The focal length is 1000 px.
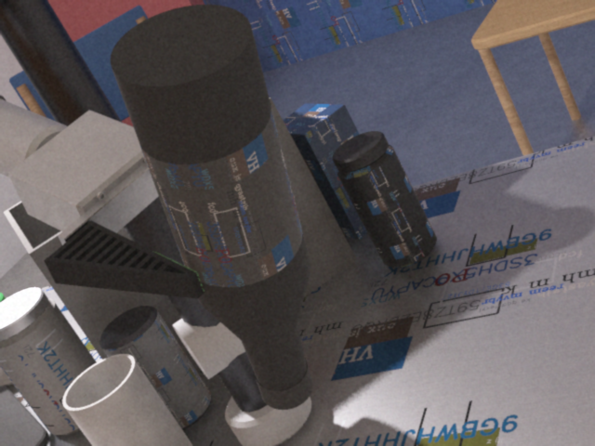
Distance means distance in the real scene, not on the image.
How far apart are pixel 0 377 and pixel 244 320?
0.908 meters

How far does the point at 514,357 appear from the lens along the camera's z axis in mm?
868

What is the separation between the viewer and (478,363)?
88.4 cm

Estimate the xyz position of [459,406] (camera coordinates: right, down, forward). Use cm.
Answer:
(13.8, 15.6, 84.6)

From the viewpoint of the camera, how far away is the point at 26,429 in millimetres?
1159

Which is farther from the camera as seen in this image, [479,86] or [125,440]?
[479,86]

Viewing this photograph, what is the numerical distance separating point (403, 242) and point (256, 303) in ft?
1.996

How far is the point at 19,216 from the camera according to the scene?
1.185 meters

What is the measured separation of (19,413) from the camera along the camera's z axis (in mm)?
1202

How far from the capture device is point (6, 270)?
13.594ft

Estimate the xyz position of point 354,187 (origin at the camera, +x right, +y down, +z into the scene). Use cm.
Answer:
(6.0, -3.8, 104.5)

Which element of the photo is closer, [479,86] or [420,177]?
[420,177]

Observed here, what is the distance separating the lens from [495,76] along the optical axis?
249.2 cm

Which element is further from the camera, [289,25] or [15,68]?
[289,25]

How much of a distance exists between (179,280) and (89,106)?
365 millimetres

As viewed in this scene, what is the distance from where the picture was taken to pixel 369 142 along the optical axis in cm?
104.4

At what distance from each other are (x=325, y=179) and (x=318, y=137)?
53 mm
